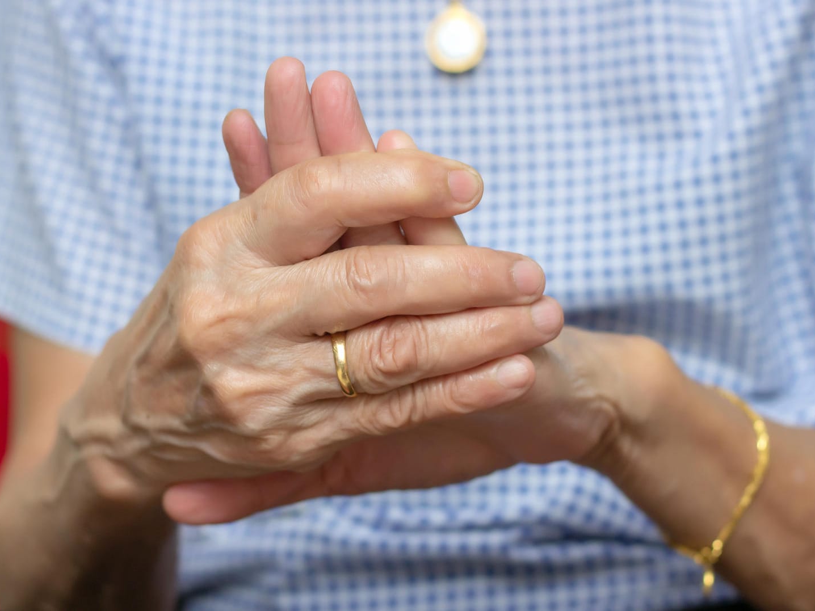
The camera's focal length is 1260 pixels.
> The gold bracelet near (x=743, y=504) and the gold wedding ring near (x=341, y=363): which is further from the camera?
gold bracelet
